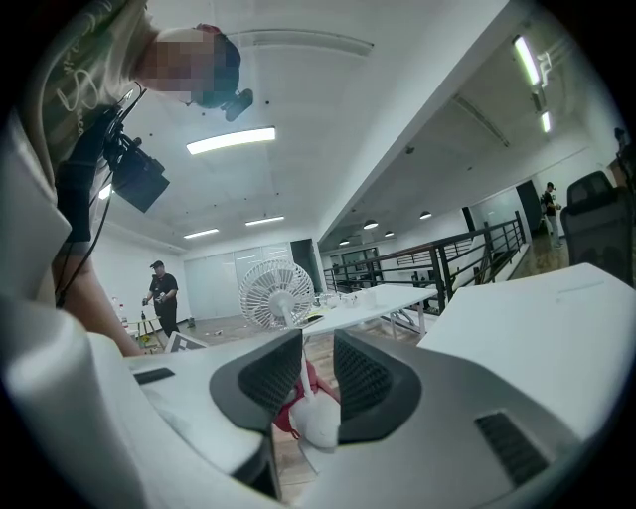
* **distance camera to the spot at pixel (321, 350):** 1.615m
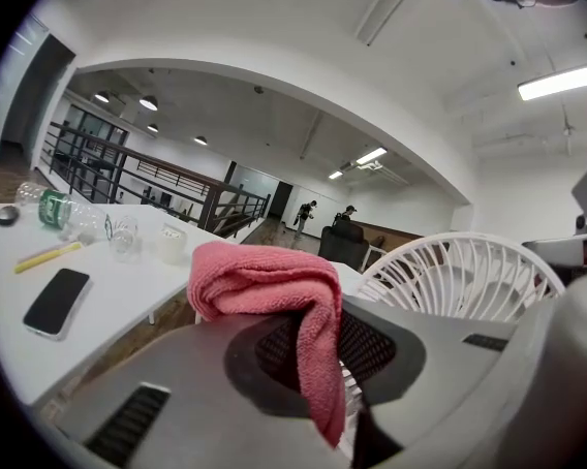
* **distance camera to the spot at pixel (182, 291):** 0.313m
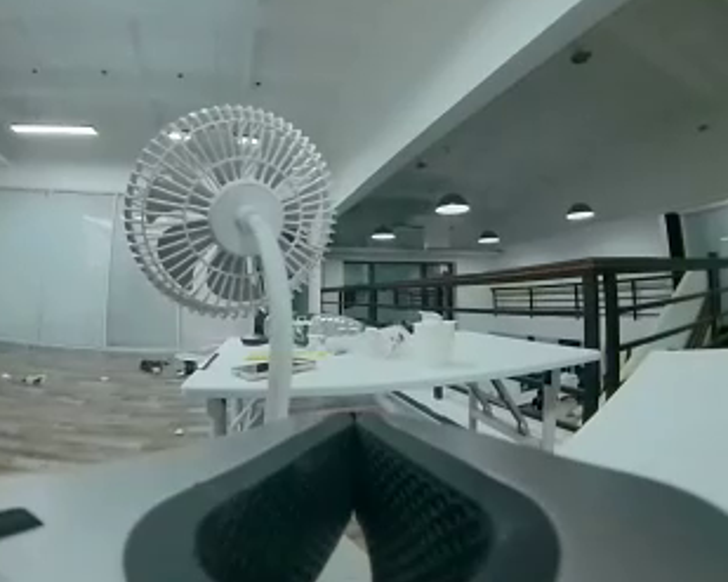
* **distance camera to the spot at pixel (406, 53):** 2.647m
